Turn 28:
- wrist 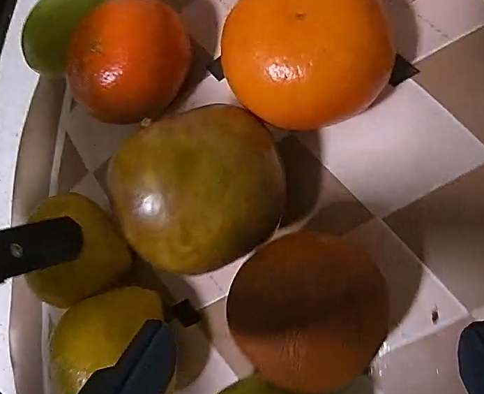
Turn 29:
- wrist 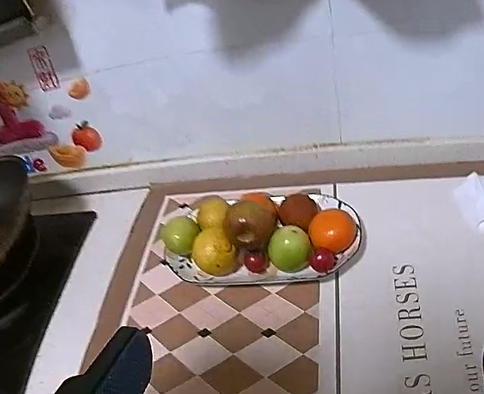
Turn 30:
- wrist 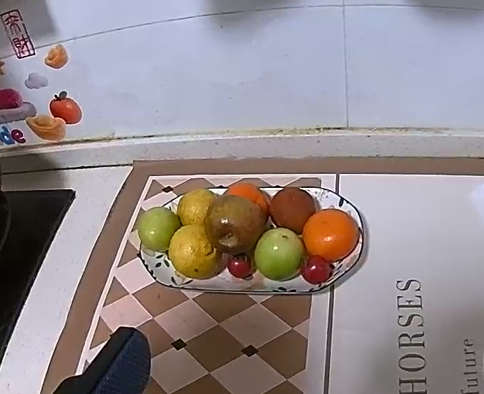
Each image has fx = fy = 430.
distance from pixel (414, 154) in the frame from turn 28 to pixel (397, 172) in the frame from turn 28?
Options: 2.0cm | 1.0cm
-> 1.0cm
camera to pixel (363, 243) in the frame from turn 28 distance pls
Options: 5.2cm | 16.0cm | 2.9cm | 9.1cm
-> 16.0cm
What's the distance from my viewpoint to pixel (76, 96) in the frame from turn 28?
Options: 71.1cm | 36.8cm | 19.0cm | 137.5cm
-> 19.0cm
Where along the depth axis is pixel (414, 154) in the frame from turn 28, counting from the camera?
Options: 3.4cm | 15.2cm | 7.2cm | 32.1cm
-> 15.2cm
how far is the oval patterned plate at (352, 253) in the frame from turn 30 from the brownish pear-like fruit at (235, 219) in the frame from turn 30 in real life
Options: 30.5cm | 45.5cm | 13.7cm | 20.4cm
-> 13.7cm
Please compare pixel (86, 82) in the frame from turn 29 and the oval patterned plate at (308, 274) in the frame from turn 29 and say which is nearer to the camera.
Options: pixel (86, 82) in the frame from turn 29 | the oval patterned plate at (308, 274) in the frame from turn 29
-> the oval patterned plate at (308, 274) in the frame from turn 29
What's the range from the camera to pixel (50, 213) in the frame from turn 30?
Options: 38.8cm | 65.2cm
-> 65.2cm
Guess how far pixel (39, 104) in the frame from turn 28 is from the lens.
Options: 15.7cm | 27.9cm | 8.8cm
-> 27.9cm
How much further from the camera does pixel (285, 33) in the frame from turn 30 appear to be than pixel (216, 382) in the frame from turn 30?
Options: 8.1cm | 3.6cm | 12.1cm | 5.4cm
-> 8.1cm
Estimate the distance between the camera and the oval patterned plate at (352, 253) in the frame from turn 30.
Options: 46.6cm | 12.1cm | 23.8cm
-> 46.6cm
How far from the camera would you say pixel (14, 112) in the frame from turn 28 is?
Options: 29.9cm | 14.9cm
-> 29.9cm
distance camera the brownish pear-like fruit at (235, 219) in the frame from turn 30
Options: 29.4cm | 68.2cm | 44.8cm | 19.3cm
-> 44.8cm
